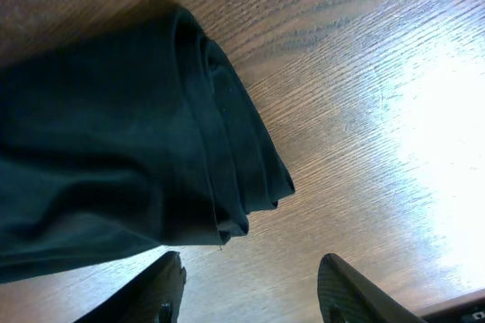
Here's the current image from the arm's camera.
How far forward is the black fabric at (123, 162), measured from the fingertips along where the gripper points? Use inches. around 3.4 in
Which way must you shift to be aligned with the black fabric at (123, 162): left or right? left
